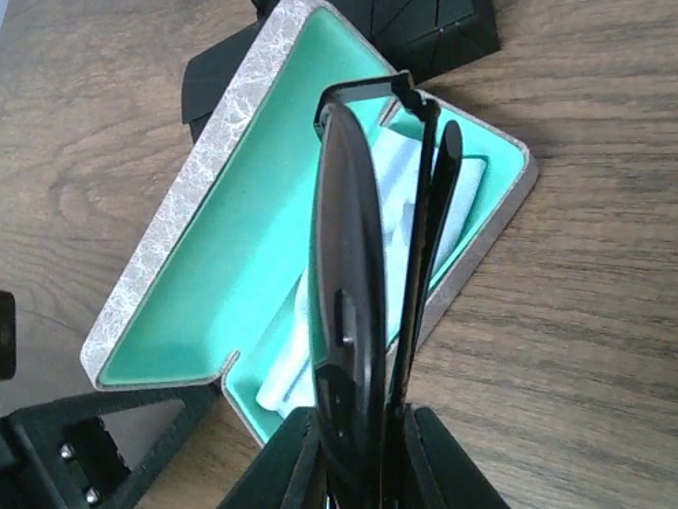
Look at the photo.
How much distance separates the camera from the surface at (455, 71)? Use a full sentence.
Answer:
In this image, the depth of the surface at (455, 71) is roughly 23.2 centimeters.
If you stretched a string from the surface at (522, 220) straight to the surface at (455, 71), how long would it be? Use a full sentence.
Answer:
The estimated distance from the surface at (455, 71) to the surface at (522, 220) is 7.6 centimeters.
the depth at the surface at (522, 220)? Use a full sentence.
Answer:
The camera is separated from the surface at (522, 220) by 20.1 centimeters.
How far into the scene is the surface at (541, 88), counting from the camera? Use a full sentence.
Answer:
The depth at the surface at (541, 88) is 20.7 centimeters.
